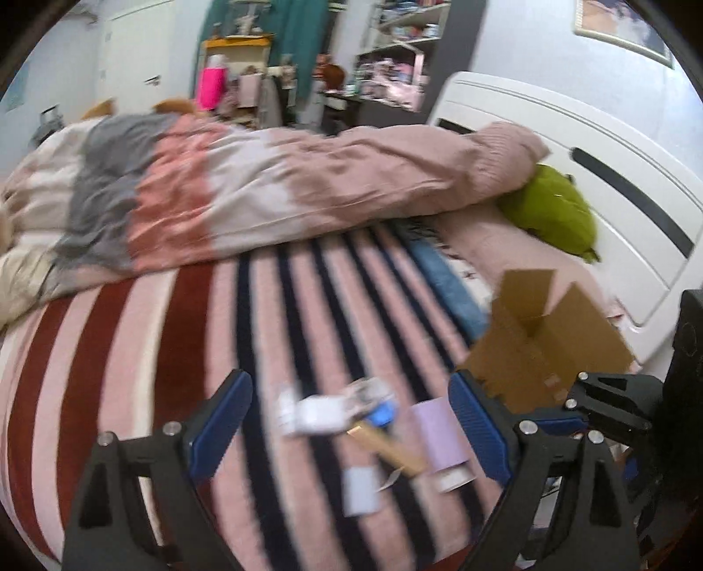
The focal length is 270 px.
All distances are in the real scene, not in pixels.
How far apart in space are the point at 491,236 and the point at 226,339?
58.8cm

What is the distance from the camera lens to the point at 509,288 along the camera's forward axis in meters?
0.272

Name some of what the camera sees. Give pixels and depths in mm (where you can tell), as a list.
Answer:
- gold-tan stick (389,446): 257 mm
- white packet (321,414): 267 mm
- white headboard (615,185)
- green plush toy (554,215): 542 mm
- open cardboard box (545,347): 323 mm
- lilac box (440,433): 256 mm

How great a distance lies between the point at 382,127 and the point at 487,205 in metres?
0.894

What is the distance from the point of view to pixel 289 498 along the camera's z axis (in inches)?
7.87

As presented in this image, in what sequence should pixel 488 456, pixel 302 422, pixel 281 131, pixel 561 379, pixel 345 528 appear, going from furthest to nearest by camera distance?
1. pixel 281 131
2. pixel 561 379
3. pixel 302 422
4. pixel 345 528
5. pixel 488 456

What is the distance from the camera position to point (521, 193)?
1.981ft

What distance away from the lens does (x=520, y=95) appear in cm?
70.0

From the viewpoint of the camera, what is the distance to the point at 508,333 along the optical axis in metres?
0.230

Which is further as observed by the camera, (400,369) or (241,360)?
(400,369)

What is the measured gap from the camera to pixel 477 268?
56.2 centimetres

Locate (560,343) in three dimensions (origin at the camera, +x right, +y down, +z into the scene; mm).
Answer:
(304, 67, 297)

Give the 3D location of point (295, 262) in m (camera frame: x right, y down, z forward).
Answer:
(-0.098, -0.062, 0.471)

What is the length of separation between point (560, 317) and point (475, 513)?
0.285m

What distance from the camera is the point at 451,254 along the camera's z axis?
0.601 m

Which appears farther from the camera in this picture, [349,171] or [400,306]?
[349,171]

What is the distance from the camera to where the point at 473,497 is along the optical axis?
0.726ft

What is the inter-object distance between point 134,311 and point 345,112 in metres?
1.637
